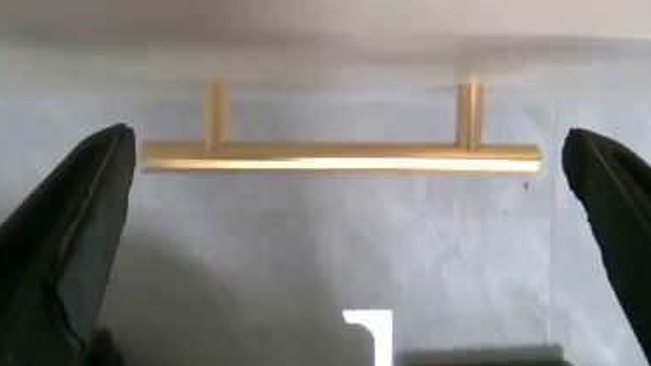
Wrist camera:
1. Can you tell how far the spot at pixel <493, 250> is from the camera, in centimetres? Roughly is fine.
30
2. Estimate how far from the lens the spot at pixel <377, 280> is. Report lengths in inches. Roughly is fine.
12
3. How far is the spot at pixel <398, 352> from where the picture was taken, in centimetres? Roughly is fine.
31
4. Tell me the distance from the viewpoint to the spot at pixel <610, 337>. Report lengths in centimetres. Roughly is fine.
32
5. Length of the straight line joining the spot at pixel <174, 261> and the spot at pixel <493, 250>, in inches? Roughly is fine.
6
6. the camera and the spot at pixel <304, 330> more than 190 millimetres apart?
yes
